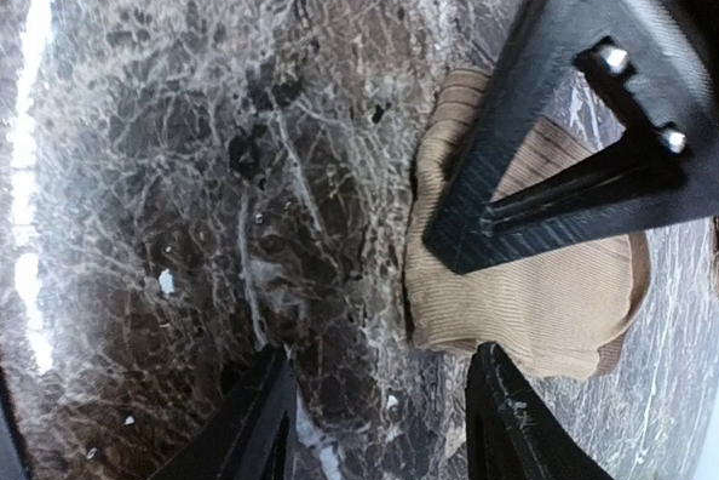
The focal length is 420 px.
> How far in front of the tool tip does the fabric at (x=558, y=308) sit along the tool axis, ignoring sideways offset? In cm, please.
Approx. 4.7cm
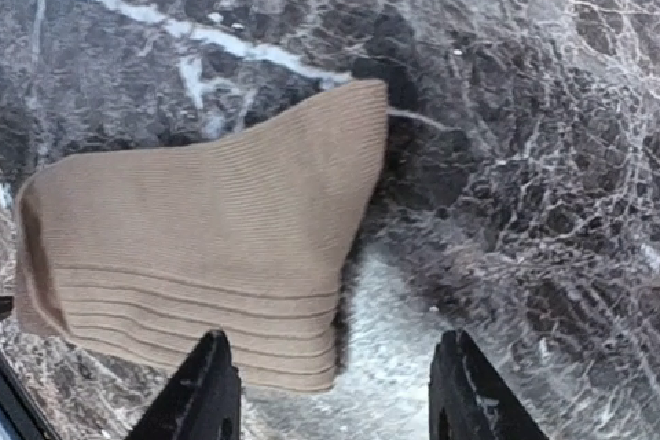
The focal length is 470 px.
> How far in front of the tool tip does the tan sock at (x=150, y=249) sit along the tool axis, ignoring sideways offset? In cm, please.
Approx. 6.0cm
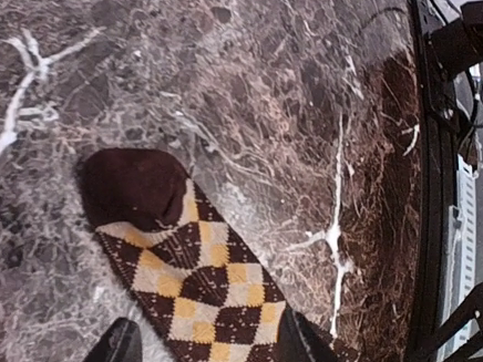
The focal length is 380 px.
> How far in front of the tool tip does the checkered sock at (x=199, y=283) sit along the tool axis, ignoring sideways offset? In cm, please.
Approx. 7.3cm
